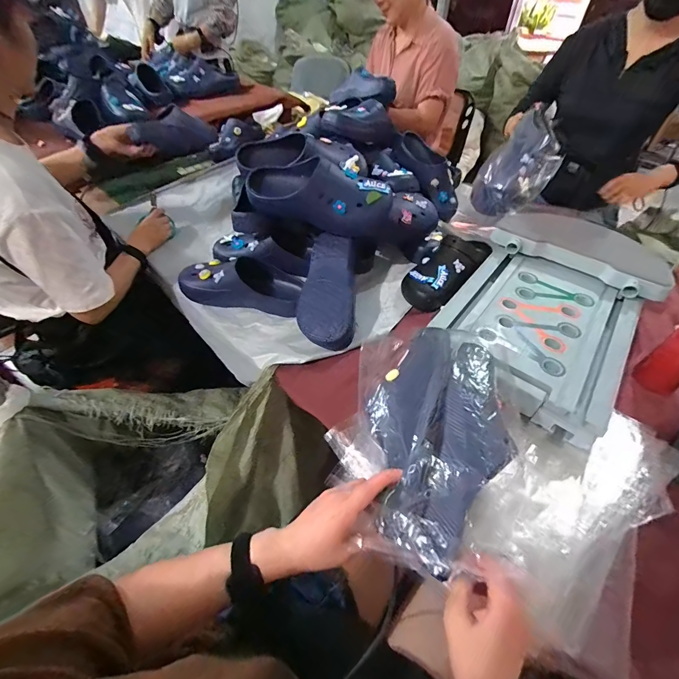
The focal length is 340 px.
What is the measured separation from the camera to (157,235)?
91.6cm

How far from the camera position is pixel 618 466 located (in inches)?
19.62

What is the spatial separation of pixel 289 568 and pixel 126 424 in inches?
21.07

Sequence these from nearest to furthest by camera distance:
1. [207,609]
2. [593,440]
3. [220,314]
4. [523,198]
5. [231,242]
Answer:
[207,609], [593,440], [220,314], [231,242], [523,198]

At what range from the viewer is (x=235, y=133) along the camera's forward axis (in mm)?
1262

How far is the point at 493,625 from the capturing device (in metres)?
0.32

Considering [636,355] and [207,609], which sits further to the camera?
[636,355]

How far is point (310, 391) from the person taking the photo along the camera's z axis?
2.072 feet

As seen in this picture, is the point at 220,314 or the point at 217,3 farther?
the point at 217,3

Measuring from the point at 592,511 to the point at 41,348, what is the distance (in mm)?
1198

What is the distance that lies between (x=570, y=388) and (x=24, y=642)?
66.4cm

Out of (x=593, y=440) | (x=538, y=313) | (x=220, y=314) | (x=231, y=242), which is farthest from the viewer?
(x=231, y=242)

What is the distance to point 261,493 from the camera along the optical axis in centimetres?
68.0

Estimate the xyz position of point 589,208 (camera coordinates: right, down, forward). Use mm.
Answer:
(895, -470, 1217)

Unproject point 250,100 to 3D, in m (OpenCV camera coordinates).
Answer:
(-0.421, -1.127, 1.603)

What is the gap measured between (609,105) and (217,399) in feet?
4.84

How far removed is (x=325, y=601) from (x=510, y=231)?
817 mm

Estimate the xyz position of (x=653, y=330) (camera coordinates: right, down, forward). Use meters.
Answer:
(0.693, -0.019, 0.750)

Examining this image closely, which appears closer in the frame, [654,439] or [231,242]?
[654,439]

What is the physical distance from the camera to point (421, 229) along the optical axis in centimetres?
81.6

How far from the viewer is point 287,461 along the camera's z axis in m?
0.70

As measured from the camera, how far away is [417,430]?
42.7cm

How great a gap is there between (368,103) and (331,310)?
2.238 feet
